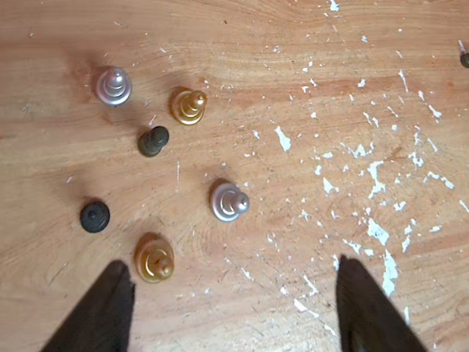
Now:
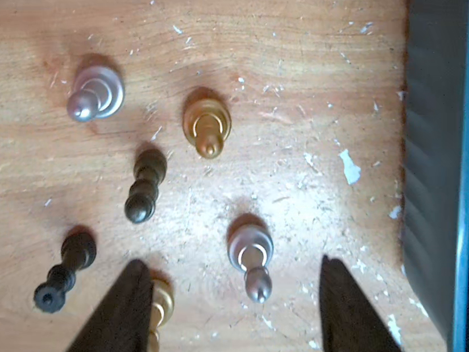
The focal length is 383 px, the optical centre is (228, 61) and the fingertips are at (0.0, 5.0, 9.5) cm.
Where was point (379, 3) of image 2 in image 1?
[280, 35]
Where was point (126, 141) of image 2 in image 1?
[130, 127]
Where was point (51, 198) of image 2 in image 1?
[72, 175]
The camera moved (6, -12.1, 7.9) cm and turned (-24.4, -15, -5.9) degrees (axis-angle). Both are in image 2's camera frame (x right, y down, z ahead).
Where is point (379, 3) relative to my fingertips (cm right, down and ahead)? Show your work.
In image 1: (280, 35)
Lens distortion: small
Without the rotation = (280, 35) rotated by (24.4, 15, 5.9) degrees = (418, -143)
Shift in y = -143 - 3 = -146 px
Pixels from centre = -143 - 61 = -204 px
Depth = (focal length * move down - pixels from centre * move ahead) / shift = (383 * (-12.1) - (-204) * 7.9) / (-146) = (-4634.3 - (-1611.6)) / (-146) = -3022.7 / (-146) = 20.7 cm
Right of the camera ≈ 8.2 cm
Down from the camera ≈ -2.9 cm
From the fingertips = (right, down, depth) - fingertips = (8.2, -2.9, 20.7) - (0.0, 5.0, 9.5) = (8.2, -7.9, 11.2) cm
Between the fingers? no
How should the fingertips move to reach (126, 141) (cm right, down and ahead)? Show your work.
In image 1: (130, 127)
Lens distortion: small
Without the rotation = (130, 127) rotated by (24.4, 15, 5.9) degrees = (235, -44)
Shift in y = -44 - 141 = -185 px
Pixels from centre = -44 - 61 = -105 px
Depth = (focal length * move down - pixels from centre * move ahead) / shift = (383 * (-12.1) - (-105) * 7.9) / (-185) = (-4634.3 - (-829.5)) / (-185) = -3804.8 / (-185) = 20.6 cm
Right of the camera ≈ -5.5 cm
Down from the camera ≈ 4.1 cm
From the fingertips = (right, down, depth) - fingertips = (-5.5, 4.1, 20.6) - (0.0, 5.0, 9.5) = (-5.5, -0.9, 11.1) cm
Between the fingers? no
